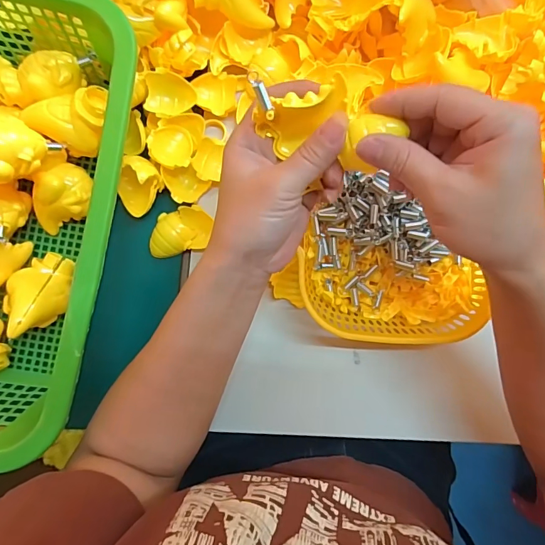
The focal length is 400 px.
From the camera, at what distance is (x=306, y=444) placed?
0.392m

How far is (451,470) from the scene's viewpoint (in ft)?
1.588

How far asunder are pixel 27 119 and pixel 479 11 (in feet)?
1.315

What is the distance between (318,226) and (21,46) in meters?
0.298

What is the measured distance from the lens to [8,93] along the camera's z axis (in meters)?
0.326

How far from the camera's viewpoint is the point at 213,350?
11.70 inches

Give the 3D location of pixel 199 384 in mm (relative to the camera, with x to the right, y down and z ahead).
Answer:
(-55, 84, 305)

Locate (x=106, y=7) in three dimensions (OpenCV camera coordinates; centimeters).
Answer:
(-11.7, -18.8, 28.4)

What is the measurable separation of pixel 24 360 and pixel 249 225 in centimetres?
27.3

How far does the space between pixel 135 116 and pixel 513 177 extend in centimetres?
31.3

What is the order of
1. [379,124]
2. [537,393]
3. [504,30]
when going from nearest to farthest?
[379,124] < [537,393] < [504,30]

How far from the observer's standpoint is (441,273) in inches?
13.35

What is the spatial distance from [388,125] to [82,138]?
0.241 meters

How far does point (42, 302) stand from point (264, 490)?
22.9 centimetres

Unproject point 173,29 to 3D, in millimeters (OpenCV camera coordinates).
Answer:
(-84, -207, 338)

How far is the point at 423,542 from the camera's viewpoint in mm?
272

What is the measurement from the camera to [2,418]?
1.057 ft

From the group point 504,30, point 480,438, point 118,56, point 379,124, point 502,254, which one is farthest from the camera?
point 480,438

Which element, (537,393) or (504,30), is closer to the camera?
(537,393)

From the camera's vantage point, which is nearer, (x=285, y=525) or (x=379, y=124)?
(x=379, y=124)

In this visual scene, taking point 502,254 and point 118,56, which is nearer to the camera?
point 502,254

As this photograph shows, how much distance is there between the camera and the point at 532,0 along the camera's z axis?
34.9 cm

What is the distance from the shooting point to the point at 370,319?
34.9 cm
